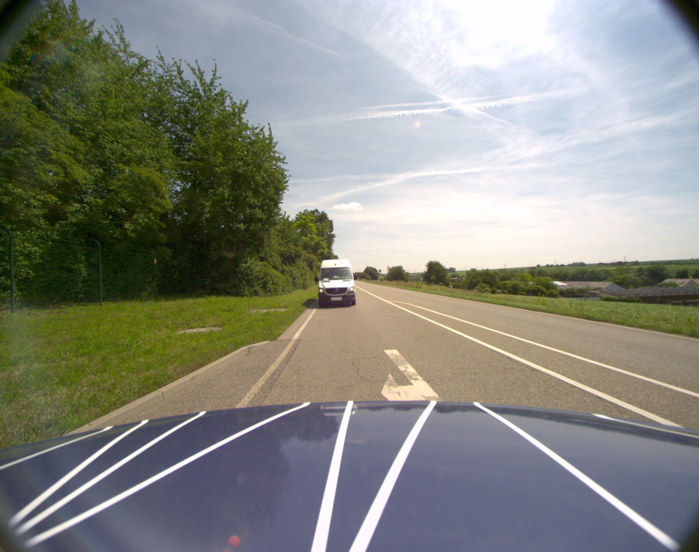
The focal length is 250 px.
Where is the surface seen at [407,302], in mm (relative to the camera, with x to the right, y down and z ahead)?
(3456, 1428, 15034)

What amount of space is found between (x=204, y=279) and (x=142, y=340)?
14664mm

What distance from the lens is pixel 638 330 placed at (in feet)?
22.7

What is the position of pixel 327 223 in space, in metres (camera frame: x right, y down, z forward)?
(-5.61, -13.05, 58.05)

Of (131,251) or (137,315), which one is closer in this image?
(137,315)

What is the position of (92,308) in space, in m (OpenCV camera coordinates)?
(-10.19, 1.16, 9.67)

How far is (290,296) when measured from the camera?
68.4 feet

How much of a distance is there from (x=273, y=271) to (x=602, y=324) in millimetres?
18286

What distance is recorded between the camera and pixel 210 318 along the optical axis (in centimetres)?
1015

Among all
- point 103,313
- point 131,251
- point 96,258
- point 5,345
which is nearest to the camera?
point 5,345

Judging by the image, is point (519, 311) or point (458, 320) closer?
point (458, 320)

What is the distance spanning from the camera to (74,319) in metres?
7.50

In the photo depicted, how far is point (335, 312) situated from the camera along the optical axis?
11467 millimetres

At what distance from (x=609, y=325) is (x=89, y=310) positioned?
17.4 meters

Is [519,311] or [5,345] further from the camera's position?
[519,311]

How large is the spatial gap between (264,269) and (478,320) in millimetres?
13626

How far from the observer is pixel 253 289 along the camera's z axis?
16.2 m

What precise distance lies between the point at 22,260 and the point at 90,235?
2.15 metres

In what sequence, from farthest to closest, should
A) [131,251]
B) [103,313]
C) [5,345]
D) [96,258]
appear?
[131,251] > [96,258] > [103,313] > [5,345]

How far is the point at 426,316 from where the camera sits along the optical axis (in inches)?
388

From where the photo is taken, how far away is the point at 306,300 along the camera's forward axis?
54.4 ft

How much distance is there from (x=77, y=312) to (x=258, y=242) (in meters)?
10.6

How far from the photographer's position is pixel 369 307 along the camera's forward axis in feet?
41.3
